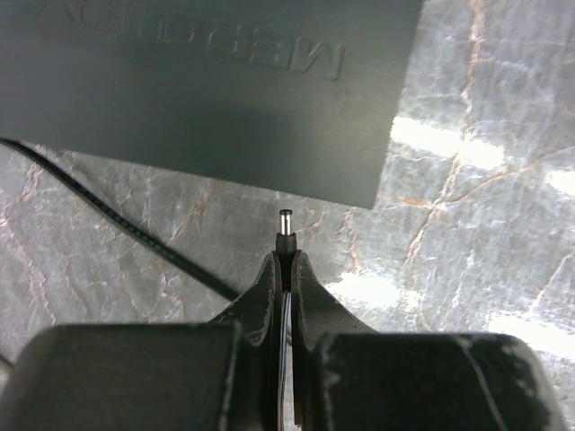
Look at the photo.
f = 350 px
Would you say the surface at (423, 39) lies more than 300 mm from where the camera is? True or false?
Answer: False
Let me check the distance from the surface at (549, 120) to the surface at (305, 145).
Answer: 112 mm
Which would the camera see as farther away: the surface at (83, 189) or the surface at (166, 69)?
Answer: The surface at (83, 189)
